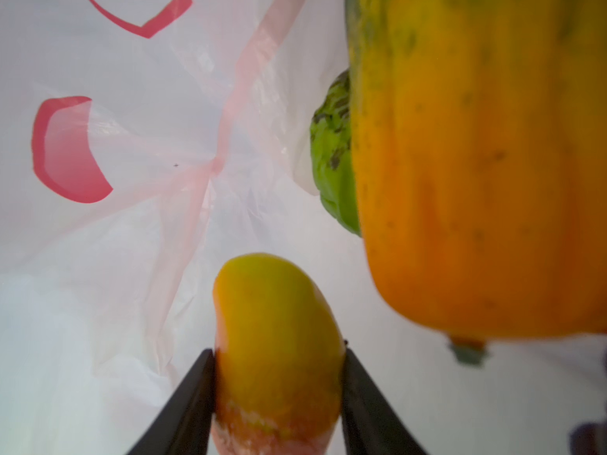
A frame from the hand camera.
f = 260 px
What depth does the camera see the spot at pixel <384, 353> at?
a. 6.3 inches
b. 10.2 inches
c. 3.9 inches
a
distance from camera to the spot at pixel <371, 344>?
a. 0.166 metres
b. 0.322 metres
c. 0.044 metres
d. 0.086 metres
a
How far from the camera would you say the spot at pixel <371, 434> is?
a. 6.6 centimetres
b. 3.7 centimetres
a
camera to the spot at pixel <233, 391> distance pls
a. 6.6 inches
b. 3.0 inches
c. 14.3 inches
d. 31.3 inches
b
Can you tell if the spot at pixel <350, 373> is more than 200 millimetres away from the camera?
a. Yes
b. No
b
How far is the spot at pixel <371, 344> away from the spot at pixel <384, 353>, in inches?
0.4 inches
